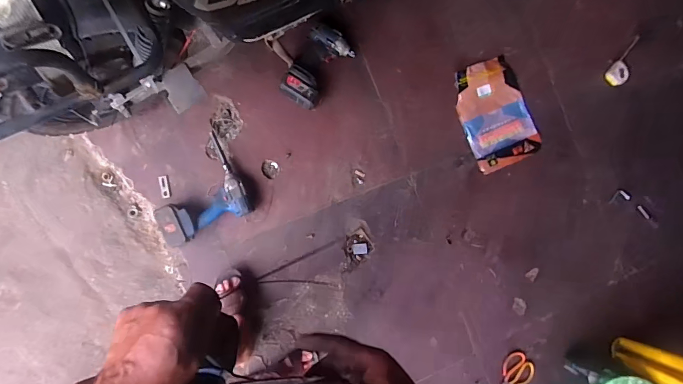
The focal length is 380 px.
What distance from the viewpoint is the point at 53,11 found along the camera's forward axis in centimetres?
36.6

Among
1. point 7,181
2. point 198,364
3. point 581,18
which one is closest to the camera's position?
point 198,364

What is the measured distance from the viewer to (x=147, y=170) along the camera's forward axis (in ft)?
3.544

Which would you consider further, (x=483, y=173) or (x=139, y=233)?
(x=483, y=173)

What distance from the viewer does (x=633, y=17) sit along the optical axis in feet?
3.936

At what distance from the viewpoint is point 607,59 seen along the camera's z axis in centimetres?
127.8

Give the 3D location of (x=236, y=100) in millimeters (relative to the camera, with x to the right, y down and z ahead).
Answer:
(-305, -263, 1111)

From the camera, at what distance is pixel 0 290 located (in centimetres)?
108.9

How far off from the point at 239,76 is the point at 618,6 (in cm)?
117.2

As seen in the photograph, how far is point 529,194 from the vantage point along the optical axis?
1.168 meters

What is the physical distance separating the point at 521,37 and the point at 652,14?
1.228 ft

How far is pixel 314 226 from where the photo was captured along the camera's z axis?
1146 millimetres

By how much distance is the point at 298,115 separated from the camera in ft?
3.723

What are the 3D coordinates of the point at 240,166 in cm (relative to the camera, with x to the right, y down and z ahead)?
(-29.8, -7.4, 112.9)

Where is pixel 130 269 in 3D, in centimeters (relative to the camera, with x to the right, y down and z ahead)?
(-61.7, 22.5, 112.0)

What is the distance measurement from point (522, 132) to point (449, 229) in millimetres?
386

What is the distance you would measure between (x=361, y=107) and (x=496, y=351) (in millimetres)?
850

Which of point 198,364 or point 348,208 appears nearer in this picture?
point 198,364

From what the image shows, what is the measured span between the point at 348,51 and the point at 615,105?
36.60 inches

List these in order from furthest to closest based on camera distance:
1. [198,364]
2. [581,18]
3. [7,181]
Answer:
[581,18], [7,181], [198,364]

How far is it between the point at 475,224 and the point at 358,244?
375 mm

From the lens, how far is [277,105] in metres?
1.120

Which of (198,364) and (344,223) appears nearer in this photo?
(198,364)
